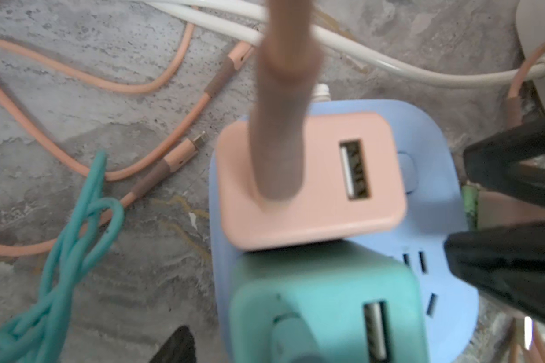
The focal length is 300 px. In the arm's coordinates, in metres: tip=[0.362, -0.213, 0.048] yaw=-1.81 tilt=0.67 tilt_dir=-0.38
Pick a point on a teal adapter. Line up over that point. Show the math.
Teal adapter: pixel (355, 362)
Spot straight below the gripper: (272, 310)
Gap right in the picture ≈ 0.010 m
Gap up in the picture ≈ 0.009 m (measured parallel to the ground, though from here the point appears below the landing spot)
Picture right, in the arm's axes = (cos(yaw), sin(yaw)) = (cos(-1.81), sin(-1.81)) = (-0.237, -0.972)
Picture up, in the arm's axes = (-sin(yaw), cos(yaw)) = (0.972, -0.237)
Move = gap right × picture right + gap up × picture up = 0.010 × (-0.237, -0.972) + 0.009 × (0.972, -0.237) = (0.006, -0.012) m
Target = tip + move = (0.362, -0.213) + (0.006, -0.012) = (0.368, -0.225) m
Distance to move = √(0.006² + (-0.012)²) = 0.013 m
Lined up already (within 0.02 m)? 0.013 < 0.02, so yes
